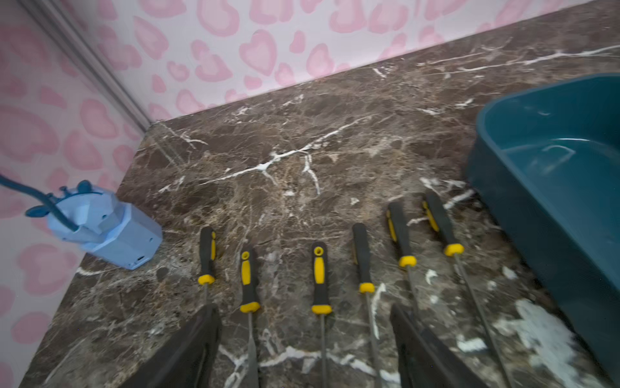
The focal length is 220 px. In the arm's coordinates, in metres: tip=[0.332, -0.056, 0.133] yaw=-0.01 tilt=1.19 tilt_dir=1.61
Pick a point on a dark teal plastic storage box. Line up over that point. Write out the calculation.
Dark teal plastic storage box: pixel (543, 173)
Where the gripper would land: (322, 352)
Error right in the image ≈ 0.238 m
Error up in the image ≈ 0.133 m
Image right, in the arm's axes = (cos(yaw), sin(yaw)) = (cos(-0.01), sin(-0.01)) = (1.000, -0.010)
Image up, in the arm's axes = (-sin(yaw), cos(yaw)) = (0.010, 1.000)
Move = error right × image right + error up × image up = 0.238 × (1.000, -0.010) + 0.133 × (0.010, 1.000) = (0.239, 0.131) m
Goal = tip + move = (0.332, -0.056) + (0.239, 0.131) = (0.571, 0.075) m
Length of the move = √(0.239² + 0.131²) = 0.273 m
Lined up already (within 0.02 m)? 0.273 ≥ 0.02, so no
